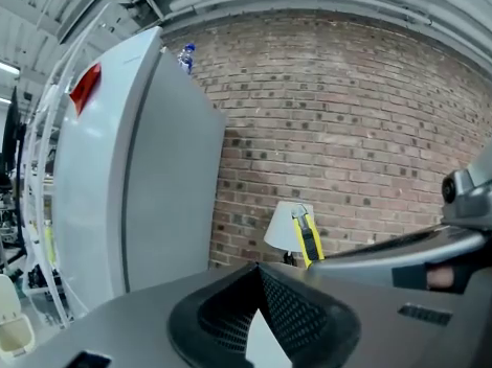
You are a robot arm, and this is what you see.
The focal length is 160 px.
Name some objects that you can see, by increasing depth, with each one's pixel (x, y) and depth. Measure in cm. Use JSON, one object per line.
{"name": "yellow black tool", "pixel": [305, 227], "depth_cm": 12.2}
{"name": "clear plastic bottle", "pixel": [185, 56], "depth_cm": 49.4}
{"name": "white table lamp", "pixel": [281, 233], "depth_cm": 57.1}

